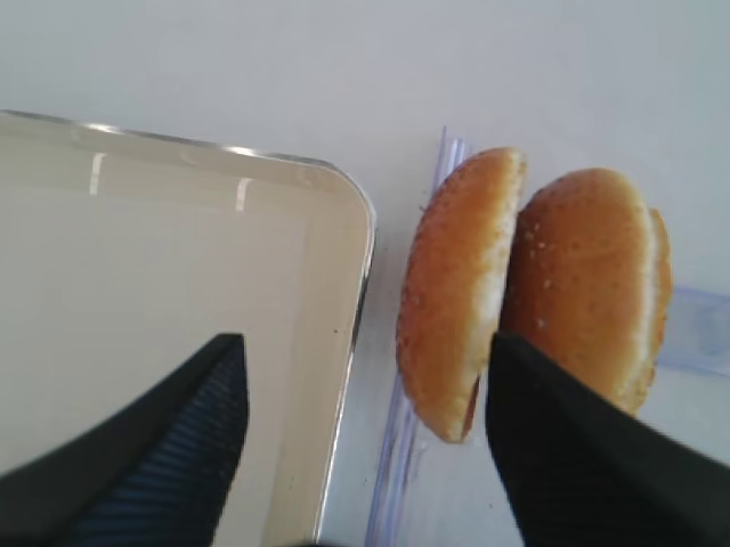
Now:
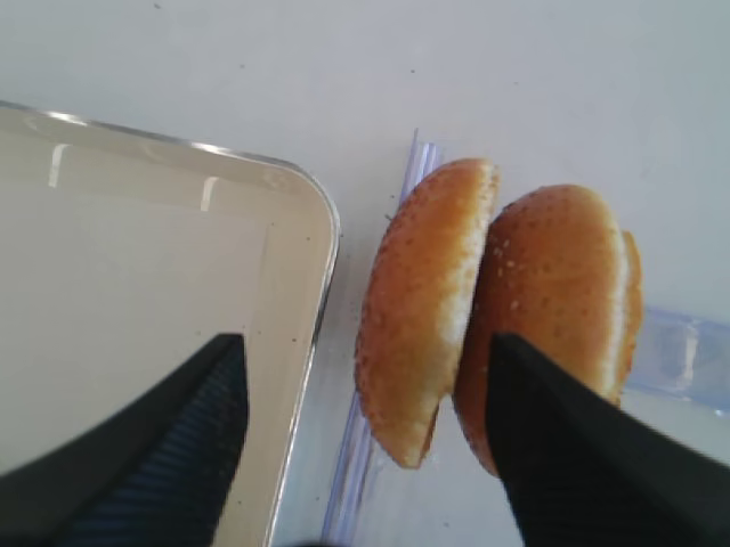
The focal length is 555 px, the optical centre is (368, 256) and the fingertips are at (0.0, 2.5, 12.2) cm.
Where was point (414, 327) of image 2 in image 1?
[452, 304]
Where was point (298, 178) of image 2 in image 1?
[332, 176]
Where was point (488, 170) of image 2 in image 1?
[516, 157]
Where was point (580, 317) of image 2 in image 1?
[611, 291]
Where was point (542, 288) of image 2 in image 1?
[573, 267]
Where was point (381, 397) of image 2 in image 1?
[422, 373]
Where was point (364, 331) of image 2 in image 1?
[404, 312]
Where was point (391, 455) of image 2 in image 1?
[434, 430]
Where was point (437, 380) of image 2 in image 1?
[475, 354]
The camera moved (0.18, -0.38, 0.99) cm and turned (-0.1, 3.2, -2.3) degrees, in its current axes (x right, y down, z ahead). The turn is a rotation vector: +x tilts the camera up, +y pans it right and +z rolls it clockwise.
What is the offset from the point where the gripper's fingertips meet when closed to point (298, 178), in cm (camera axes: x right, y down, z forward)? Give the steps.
Same point in image 1: (332, 176)
Lens distortion: small
Corrected for the turn = (332, 176) rotated by (0.1, -3.2, 2.3) degrees = (304, 173)
Disparity in x = 304 − 298 = 6 px, too small to triangulate
Depth by eye ≈ 22.7 cm
Right of the camera = (x − centre x) × depth ÷ focal length = (298 − 368) × 22.7 ÷ 555 = -2.9 cm
Down from the camera = (y − centre y) × depth ÷ focal length = (178 − 256) × 22.7 ÷ 555 = -3.2 cm
Offset = (right, down, depth) − fingertips = (-2.9, -3.2, 22.7) − (0.0, 2.5, 12.2) = (-2.9, -5.7, 10.5) cm
Would the fingertips close on that exact spot? no
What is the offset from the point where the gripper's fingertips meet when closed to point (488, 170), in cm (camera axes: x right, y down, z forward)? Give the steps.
Same point in image 1: (516, 157)
Lens distortion: small
Corrected for the turn = (516, 157) rotated by (0.1, -3.2, 2.3) degrees = (487, 163)
Disparity in y = 163 − 170 = -7 px, too small to triangulate
Depth by eye ≈ 15.0 cm
Right of the camera = (x − centre x) × depth ÷ focal length = (488 − 368) × 15.0 ÷ 555 = 3.2 cm
Down from the camera = (y − centre y) × depth ÷ focal length = (170 − 256) × 15.0 ÷ 555 = -2.3 cm
Offset = (right, down, depth) − fingertips = (3.2, -2.3, 15.0) − (0.0, 2.5, 12.2) = (3.2, -4.8, 2.8) cm
Would the fingertips close on that exact spot? no
